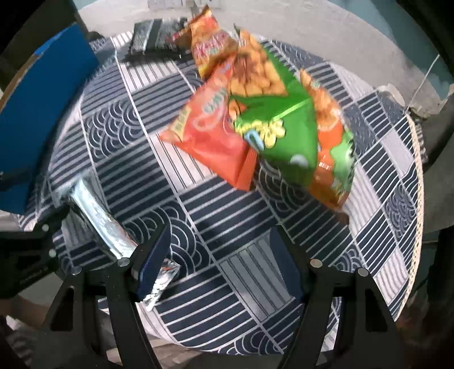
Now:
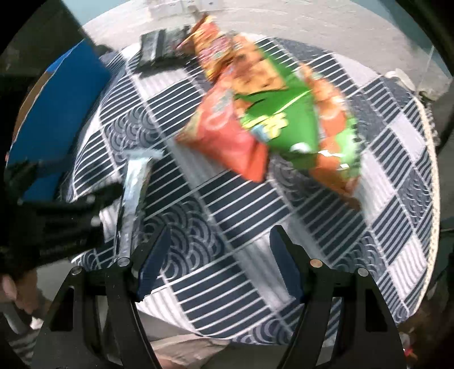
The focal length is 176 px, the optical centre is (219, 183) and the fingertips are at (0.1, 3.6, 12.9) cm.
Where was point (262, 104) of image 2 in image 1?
[259, 109]
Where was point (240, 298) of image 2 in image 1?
[224, 310]
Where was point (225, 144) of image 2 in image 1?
[213, 147]
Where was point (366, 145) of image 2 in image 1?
[357, 159]
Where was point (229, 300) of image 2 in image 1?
[213, 312]
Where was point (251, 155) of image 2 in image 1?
[241, 162]
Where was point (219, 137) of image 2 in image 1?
[207, 139]
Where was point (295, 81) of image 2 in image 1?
[296, 87]
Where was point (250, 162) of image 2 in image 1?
[239, 169]
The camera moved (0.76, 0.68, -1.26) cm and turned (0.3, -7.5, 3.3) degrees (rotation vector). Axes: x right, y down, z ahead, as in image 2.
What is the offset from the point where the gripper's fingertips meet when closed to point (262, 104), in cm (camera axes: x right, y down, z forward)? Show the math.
In image 1: (259, 109)
Lens distortion: small
Without the rotation = (259, 109) rotated by (-0.3, 7.5, -3.3) degrees = (279, 104)
Parallax in x = 279 − 262 = 17 px
Pixels from centre = 279 − 219 = 60 px
Depth = (focal length × move right − pixels from centre × move ahead) / parallax = (176 × 0.76 − 60 × (-1.26)) / 17 = (133.76 − (-75.6)) / 17 = 209.36 / 17 = 12.3 cm
Right of the camera ≈ 3.4 cm
Down from the camera ≈ -6.2 cm
From the fingertips = (right, down, depth) − fingertips = (3.4, -6.2, 12.3) − (0.1, 3.6, 12.9) = (3.3, -9.8, -0.6) cm
Between the fingers? no
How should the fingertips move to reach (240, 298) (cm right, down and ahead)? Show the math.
In image 1: (224, 310)
Lens distortion: too large to triangulate
Estimated depth ≈ 13.6 cm
Right of the camera ≈ 2.0 cm
Down from the camera ≈ 10.5 cm
From the fingertips = (right, down, depth) − fingertips = (2.0, 10.5, 13.6) − (0.1, 3.6, 12.9) = (1.9, 6.9, 0.7) cm
Between the fingers? no
